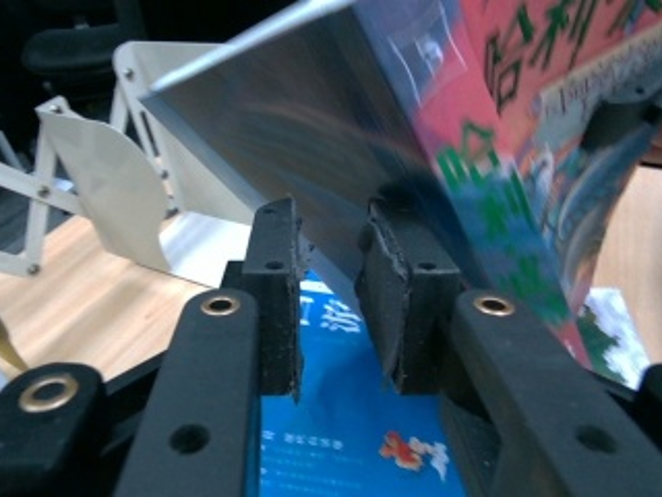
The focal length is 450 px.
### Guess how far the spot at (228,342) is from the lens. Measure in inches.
2.5 in

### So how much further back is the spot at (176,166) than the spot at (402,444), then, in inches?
7.3 in

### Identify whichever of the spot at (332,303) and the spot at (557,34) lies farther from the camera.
the spot at (332,303)

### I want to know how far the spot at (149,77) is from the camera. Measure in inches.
14.4 in

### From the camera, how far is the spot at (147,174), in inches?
11.5 in

